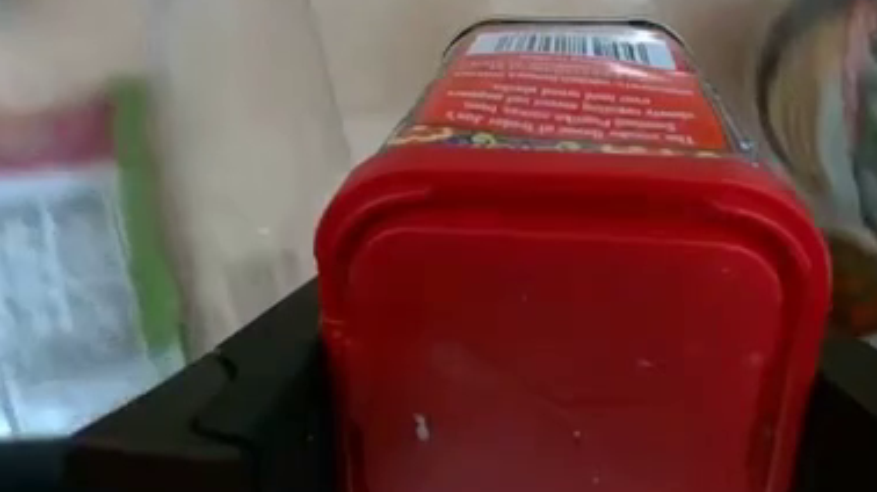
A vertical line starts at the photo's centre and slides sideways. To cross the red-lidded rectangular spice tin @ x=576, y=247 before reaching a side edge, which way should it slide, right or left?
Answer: Right.
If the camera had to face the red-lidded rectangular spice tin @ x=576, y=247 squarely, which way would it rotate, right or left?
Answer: Right.
